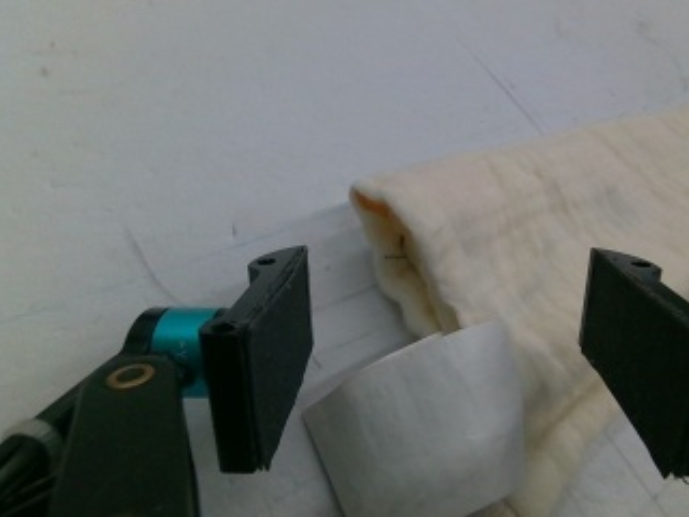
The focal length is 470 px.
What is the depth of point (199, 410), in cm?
8.5
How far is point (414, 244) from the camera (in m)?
0.108
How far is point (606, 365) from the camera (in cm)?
8.7
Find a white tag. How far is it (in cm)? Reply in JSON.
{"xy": [420, 423], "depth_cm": 8.8}
